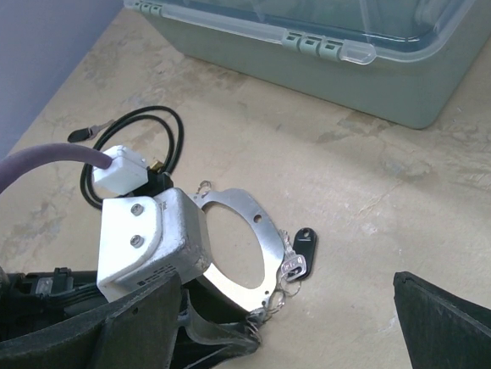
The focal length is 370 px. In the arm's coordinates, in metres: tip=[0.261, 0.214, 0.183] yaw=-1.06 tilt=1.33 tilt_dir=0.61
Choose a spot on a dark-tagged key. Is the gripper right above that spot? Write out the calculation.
Dark-tagged key: at (306, 237)
Going straight down, the gripper lands at: (370, 335)
Error right in the image: about -0.048 m
Error up in the image: about 0.088 m
Image right, in the arm's axes = (cos(yaw), sin(yaw)) = (cos(-1.06), sin(-1.06)) = (0.489, -0.872)
Image up, in the arm's axes = (-sin(yaw), cos(yaw)) = (0.872, 0.489)
Move = error right * image right + error up * image up = -0.048 * (0.489, -0.872) + 0.088 * (0.872, 0.489) = (0.053, 0.085) m
New position = tip + move = (0.261, 0.214) + (0.053, 0.085) = (0.314, 0.299) m
Distance to move = sqrt(0.053^2 + 0.085^2) = 0.100 m
Lined up (within 0.02 m)? 0.100 >= 0.02, so no
